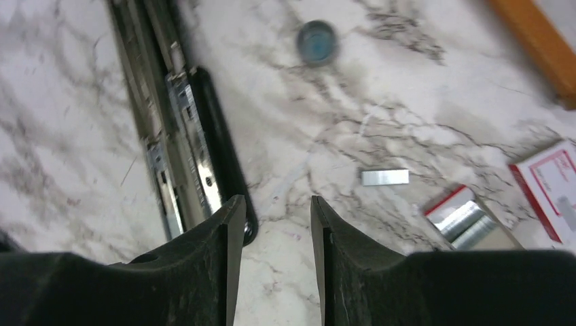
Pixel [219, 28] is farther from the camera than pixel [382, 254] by 6.8 in.
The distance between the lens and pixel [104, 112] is 10.6 in.
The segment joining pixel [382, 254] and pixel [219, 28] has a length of 9.3 in.
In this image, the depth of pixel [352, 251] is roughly 3.0 in.
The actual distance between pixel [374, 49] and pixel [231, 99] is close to 4.9 in.
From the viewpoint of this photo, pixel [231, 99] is 9.9 in away.
